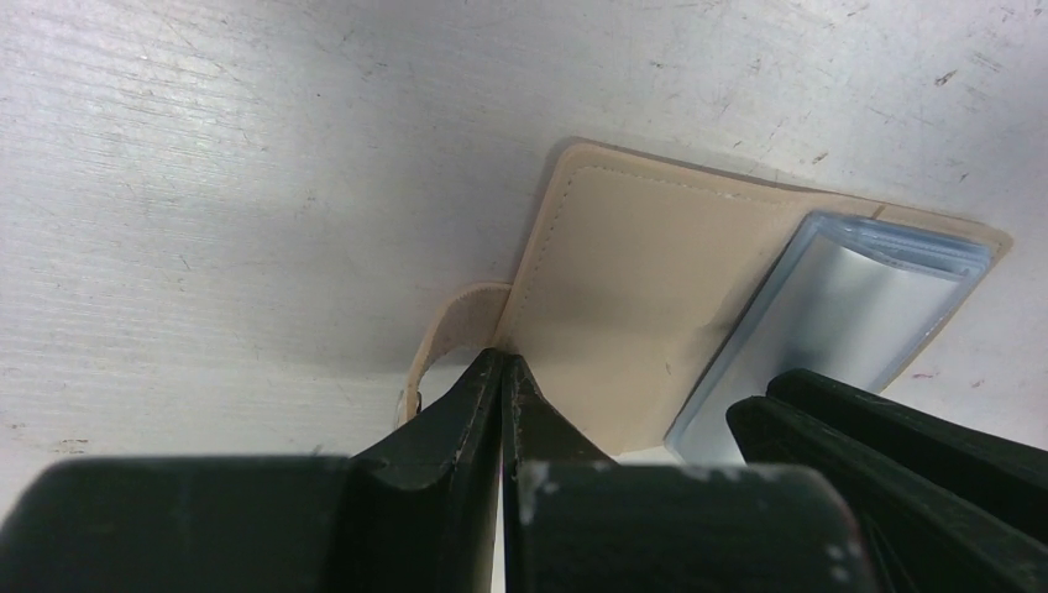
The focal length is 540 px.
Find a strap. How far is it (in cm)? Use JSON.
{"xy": [467, 318], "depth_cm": 14.0}
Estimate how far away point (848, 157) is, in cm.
13.9
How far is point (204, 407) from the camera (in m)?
0.140
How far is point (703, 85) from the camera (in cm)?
11.7
